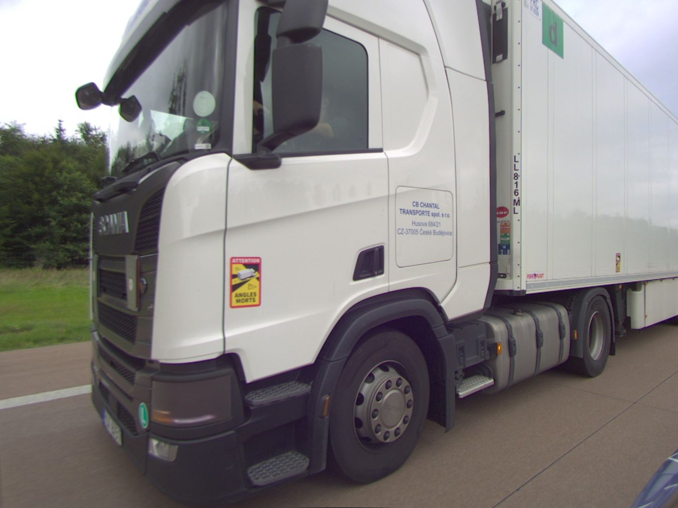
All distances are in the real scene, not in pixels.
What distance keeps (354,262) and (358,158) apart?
62 centimetres

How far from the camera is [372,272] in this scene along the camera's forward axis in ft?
8.87

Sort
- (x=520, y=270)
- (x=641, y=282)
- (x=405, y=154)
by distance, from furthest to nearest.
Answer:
(x=641, y=282) → (x=520, y=270) → (x=405, y=154)

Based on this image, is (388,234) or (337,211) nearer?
(337,211)

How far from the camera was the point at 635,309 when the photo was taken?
632cm

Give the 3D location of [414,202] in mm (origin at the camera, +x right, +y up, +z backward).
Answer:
(532, 353, -2959)

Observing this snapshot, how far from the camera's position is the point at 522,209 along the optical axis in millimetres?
4032

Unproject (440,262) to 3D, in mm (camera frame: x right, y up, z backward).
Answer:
(749, -61, -3100)

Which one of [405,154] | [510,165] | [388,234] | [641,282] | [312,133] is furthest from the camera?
[641,282]

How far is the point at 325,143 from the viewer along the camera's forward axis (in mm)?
2549

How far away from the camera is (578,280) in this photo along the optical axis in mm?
4524

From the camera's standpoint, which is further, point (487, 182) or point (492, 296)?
point (492, 296)

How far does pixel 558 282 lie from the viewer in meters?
4.35

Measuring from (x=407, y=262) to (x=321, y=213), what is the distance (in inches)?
29.0

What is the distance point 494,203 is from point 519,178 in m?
0.69

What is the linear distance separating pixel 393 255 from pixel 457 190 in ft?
2.79

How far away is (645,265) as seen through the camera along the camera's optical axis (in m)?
6.20

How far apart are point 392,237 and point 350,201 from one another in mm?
417

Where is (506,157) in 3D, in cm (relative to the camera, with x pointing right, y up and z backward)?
(149, 83, -372)

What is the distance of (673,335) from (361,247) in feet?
25.2

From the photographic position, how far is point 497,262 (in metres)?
3.62

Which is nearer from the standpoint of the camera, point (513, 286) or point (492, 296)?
point (513, 286)

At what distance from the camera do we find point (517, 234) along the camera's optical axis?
4.09 meters
